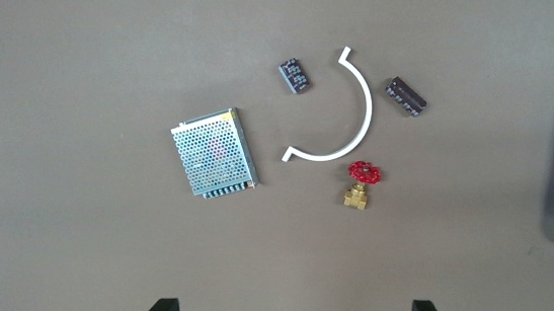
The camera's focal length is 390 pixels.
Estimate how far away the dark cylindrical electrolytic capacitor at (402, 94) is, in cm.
59.9
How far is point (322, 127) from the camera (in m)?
0.627
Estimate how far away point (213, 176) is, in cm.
62.5
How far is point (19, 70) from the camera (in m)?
0.631
